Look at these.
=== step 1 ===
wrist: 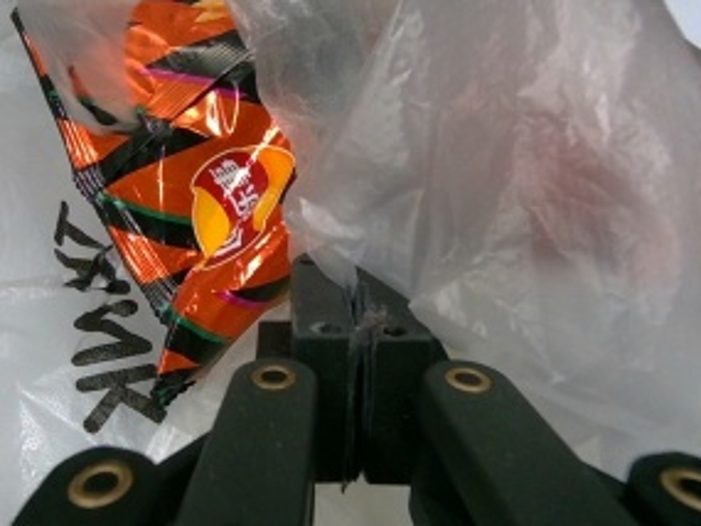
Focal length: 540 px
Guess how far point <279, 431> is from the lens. approx. 6.3 cm
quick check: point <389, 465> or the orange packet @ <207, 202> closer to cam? point <389, 465>
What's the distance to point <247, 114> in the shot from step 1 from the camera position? approx. 15.8 cm
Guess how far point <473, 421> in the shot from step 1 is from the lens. approx. 6.8 cm
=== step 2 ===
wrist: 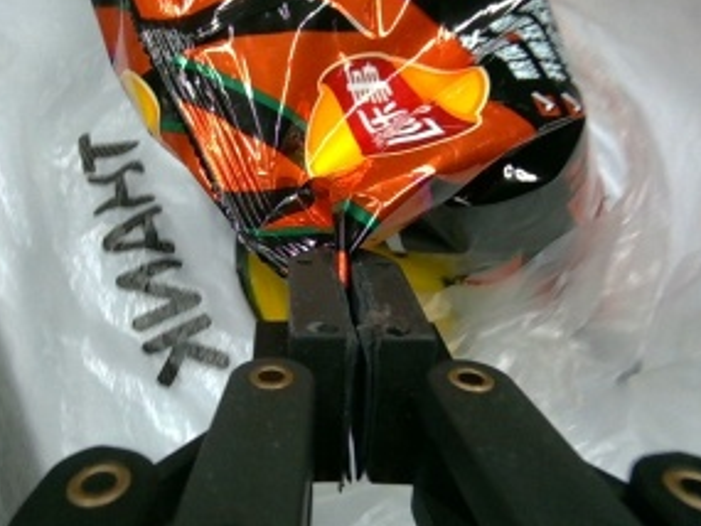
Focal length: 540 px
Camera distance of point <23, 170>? approx. 22.6 cm
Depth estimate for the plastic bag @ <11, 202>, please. approx. 21.6 cm
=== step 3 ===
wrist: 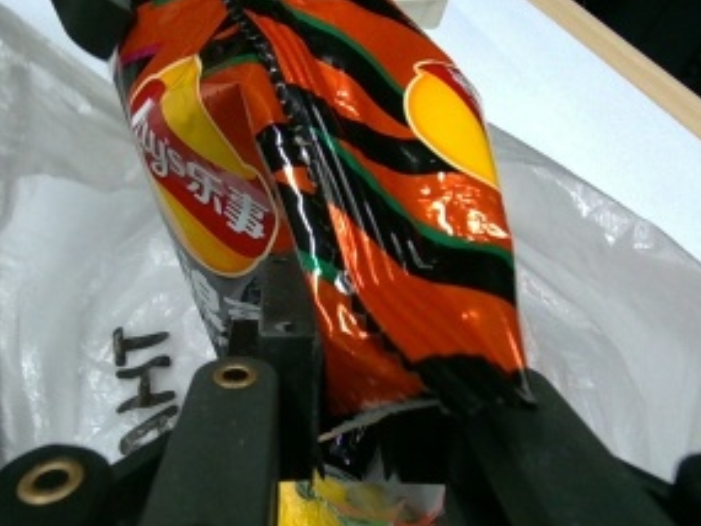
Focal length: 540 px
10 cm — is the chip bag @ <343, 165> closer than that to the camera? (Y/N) Y
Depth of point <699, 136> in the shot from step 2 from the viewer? approx. 32.8 cm
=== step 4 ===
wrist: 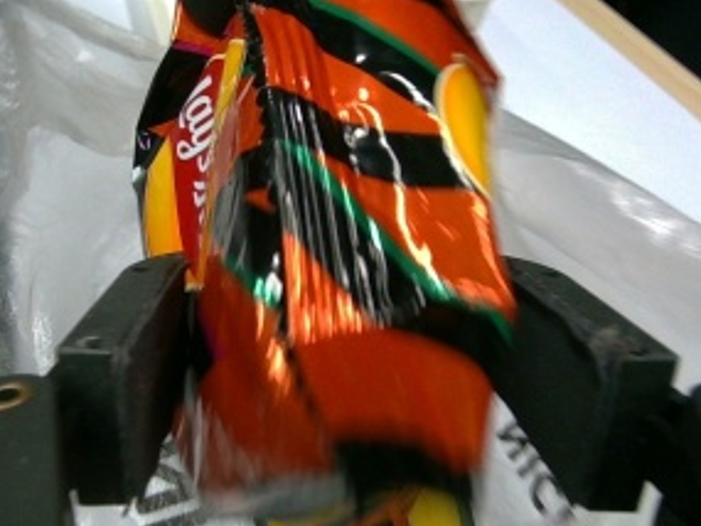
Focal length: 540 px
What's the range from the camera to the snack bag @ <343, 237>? approx. 7.5 cm
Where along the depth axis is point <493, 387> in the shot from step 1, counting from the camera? approx. 7.5 cm
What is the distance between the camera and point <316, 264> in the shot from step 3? approx. 7.7 cm
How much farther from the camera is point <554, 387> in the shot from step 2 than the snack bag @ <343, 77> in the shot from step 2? approx. 9.9 cm
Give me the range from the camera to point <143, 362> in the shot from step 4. approx. 7.1 cm
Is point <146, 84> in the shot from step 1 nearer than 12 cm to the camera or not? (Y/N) N
